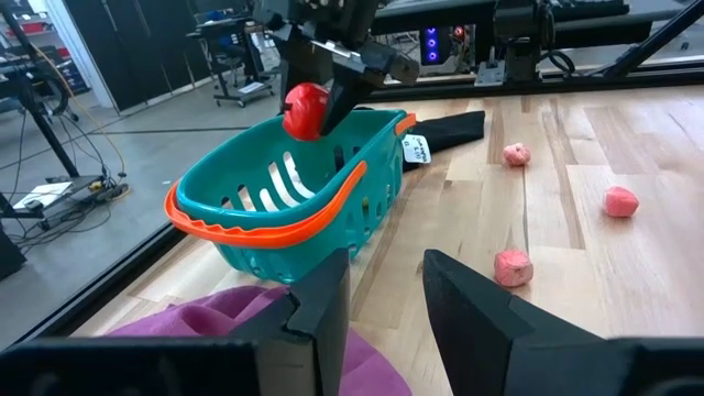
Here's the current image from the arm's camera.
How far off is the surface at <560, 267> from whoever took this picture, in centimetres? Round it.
28 centimetres.
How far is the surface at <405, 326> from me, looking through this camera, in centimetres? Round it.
26 centimetres.
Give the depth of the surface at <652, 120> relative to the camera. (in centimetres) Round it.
48 centimetres.
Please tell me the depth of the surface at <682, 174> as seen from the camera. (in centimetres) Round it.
37 centimetres.
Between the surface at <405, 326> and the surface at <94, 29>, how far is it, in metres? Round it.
5.64 metres.
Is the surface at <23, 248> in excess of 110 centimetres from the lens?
Yes.
